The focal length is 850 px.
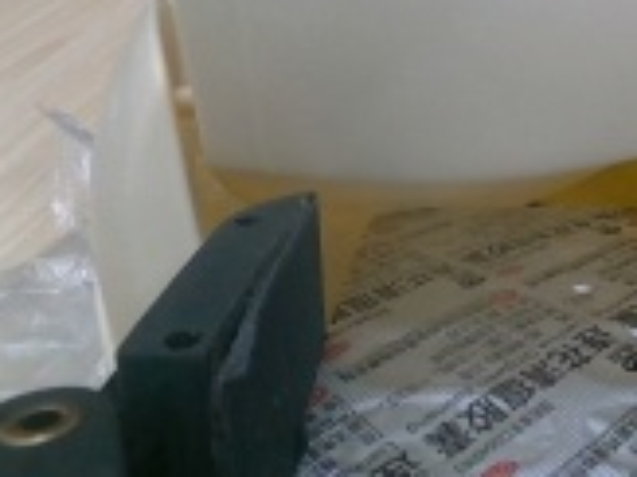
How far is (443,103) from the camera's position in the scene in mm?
96

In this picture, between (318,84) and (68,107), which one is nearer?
(318,84)

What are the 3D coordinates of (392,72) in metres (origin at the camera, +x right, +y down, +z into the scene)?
(0.009, -0.019, 0.096)

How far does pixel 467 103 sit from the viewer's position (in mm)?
95

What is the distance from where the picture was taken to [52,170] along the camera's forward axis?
0.354m

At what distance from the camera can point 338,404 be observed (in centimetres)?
9.4

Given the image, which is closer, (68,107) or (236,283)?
(236,283)

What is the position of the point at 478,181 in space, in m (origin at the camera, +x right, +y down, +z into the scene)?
(0.017, -0.006, 0.086)

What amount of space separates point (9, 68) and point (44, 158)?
0.062 metres

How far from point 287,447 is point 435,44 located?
46 mm

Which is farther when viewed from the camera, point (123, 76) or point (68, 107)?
point (68, 107)

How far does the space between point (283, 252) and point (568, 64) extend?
0.125 ft

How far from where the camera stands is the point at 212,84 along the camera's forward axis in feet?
0.339

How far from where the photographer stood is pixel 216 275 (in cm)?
8.3

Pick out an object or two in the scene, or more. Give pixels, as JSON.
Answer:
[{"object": "foil blister pack", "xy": [568, 408]}]

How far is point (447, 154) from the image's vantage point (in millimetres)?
91

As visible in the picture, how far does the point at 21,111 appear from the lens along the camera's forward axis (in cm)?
37.7

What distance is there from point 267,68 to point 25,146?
28.6cm
